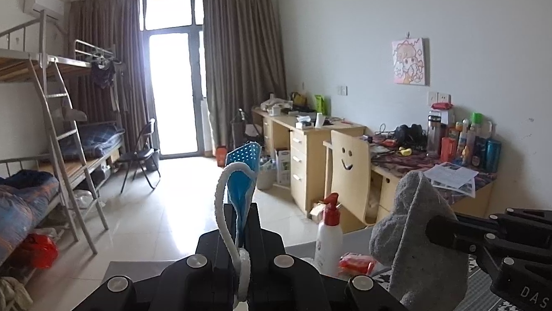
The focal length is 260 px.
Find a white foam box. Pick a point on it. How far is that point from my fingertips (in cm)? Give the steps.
Where the fingertips would meet: at (238, 211), depth ~ 13.1 cm
White foam box: at (283, 176), depth ~ 265.0 cm
Forward = object depth - fingertip depth = 265.0 - 13.1 = 251.9 cm
Right of the fingertips ~ 47.4 cm
Down from the fingertips ~ 30.6 cm
Total distance = sqrt(forward**2 + right**2 + down**2) = sqrt(251.9**2 + 47.4**2 + 30.6**2) = 258.1 cm
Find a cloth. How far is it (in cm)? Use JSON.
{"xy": [428, 274], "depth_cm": 11.7}
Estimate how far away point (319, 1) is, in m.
2.315
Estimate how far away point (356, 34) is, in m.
1.852
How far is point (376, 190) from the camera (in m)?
1.076
